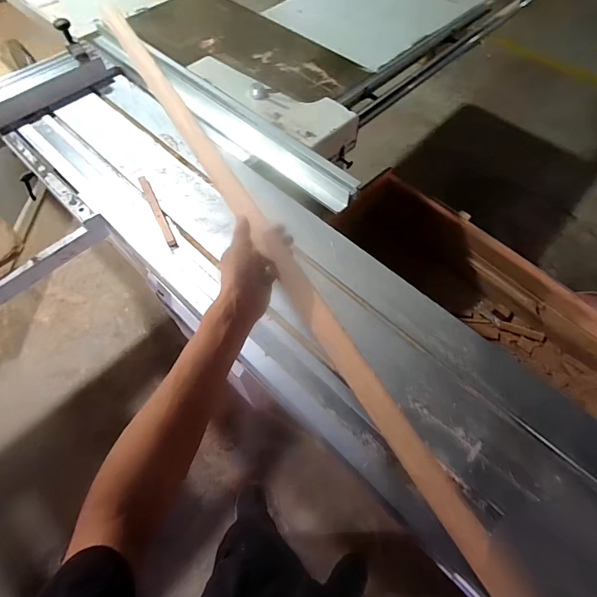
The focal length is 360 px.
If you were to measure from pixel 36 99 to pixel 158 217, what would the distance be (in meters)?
0.690

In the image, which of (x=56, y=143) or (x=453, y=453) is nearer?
(x=453, y=453)

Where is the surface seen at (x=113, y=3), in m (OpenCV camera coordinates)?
(-0.788, -1.255, 1.518)

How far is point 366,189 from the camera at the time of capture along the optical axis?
5.447 feet

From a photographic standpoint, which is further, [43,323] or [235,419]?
[43,323]

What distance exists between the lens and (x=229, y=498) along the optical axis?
4.672 ft

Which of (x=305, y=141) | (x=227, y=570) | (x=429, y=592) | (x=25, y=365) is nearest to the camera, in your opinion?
(x=227, y=570)

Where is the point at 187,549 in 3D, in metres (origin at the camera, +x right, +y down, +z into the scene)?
(-0.404, 0.918, 1.304)

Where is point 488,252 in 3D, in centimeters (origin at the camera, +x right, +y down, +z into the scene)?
(83.4, -20.3, 156.3)

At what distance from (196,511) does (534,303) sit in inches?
64.21

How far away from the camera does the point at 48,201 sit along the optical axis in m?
1.095

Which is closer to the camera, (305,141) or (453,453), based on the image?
(453,453)

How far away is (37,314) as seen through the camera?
1.747m

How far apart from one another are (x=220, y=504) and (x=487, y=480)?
1.124 meters

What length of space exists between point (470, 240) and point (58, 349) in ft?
6.363

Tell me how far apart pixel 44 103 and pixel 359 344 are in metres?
1.272

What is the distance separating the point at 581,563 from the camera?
592 mm

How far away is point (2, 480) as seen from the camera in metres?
1.320

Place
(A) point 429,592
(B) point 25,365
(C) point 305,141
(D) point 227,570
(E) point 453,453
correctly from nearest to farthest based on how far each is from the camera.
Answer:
(D) point 227,570 → (E) point 453,453 → (C) point 305,141 → (A) point 429,592 → (B) point 25,365

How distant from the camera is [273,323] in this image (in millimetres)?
773

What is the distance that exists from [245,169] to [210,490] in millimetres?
1224

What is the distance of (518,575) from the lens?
58.6 centimetres

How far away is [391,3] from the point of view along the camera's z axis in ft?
5.306
